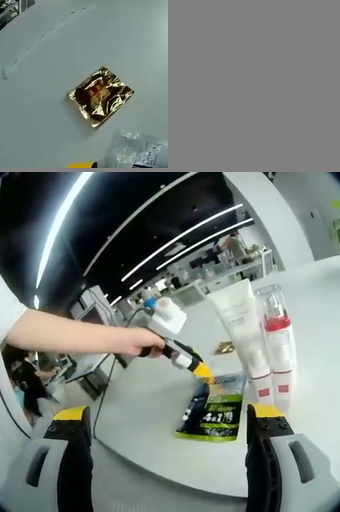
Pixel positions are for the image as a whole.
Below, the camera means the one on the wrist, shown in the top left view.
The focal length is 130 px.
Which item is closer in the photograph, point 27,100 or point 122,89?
point 122,89

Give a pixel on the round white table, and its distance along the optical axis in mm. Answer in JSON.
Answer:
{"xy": [21, 114], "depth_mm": 193}

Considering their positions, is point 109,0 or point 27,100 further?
point 109,0

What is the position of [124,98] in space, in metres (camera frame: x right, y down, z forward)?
(0.047, 0.017, 0.148)

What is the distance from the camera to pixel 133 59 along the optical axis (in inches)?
7.08

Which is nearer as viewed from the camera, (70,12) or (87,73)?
(87,73)

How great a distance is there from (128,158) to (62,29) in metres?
0.297

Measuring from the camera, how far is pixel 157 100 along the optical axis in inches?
5.26

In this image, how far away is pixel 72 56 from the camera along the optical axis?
0.225 metres

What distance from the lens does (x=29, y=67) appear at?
254 mm

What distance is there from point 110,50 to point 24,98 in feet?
0.534

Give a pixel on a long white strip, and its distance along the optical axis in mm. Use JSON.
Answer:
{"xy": [42, 38], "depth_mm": 311}

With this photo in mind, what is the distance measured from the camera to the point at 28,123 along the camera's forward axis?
179 millimetres

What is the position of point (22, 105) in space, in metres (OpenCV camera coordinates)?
(-0.105, 0.030, 0.203)

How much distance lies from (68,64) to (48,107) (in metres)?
0.076

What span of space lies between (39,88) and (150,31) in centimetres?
21.7

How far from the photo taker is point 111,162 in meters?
0.114

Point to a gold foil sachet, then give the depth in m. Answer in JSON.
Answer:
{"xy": [99, 95], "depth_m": 0.161}

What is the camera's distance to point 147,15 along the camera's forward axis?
24.8cm

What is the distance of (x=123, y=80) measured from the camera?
0.164 metres
